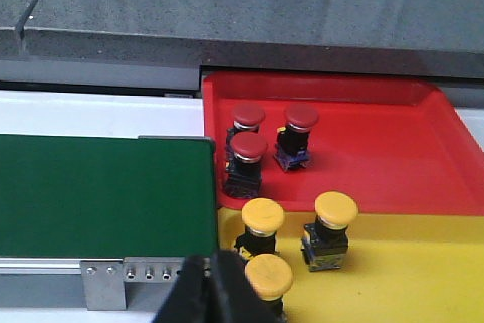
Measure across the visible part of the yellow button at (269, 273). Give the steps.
Physical size ≈ 3.5 cm
Endpoints: (257, 255), (283, 294)
Size in the image = √((283 − 257)² + (294 − 255)²) = 47 px
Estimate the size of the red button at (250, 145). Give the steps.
Physical size ≈ 3.7 cm
Endpoints: (230, 145), (267, 145)
Size in the image = 267 − 230 = 37 px
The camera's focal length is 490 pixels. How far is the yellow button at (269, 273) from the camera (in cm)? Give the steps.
Depth = focal length × physical size ÷ size in the image = 490 × 3.5 ÷ 47 = 36.5 cm
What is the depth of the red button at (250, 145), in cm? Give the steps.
Depth = focal length × physical size ÷ size in the image = 490 × 3.7 ÷ 37 = 49.0 cm
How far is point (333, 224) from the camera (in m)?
0.430
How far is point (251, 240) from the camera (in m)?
0.437
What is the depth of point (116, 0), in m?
0.678
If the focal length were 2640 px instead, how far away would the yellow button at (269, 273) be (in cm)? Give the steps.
Depth = focal length × physical size ÷ size in the image = 2640 × 3.5 ÷ 47 = 196.6 cm
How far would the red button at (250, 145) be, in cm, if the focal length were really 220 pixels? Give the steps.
Depth = focal length × physical size ÷ size in the image = 220 × 3.7 ÷ 37 = 22.0 cm
